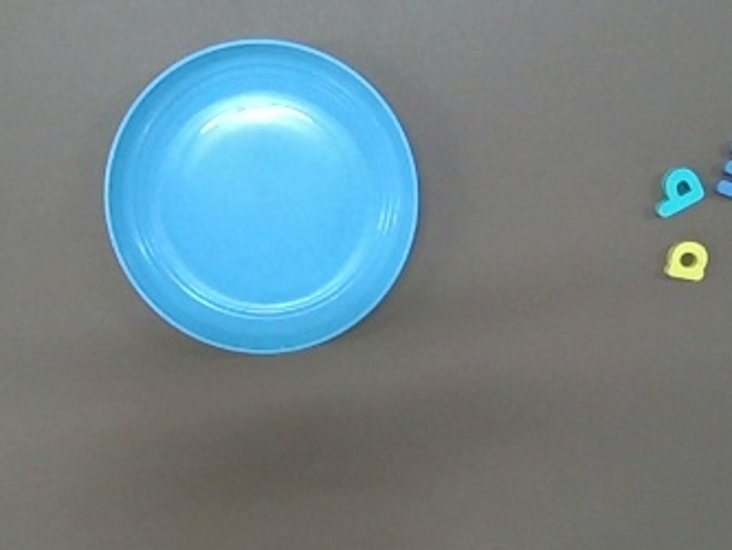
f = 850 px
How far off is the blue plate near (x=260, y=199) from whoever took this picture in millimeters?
546

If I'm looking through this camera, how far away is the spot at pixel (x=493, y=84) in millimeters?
551

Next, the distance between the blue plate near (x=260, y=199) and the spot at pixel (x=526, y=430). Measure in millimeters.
241

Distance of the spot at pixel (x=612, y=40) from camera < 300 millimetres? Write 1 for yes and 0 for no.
0

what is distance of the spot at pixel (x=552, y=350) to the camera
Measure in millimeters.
584

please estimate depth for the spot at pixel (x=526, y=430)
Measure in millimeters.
593

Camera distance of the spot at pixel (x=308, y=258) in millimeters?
554

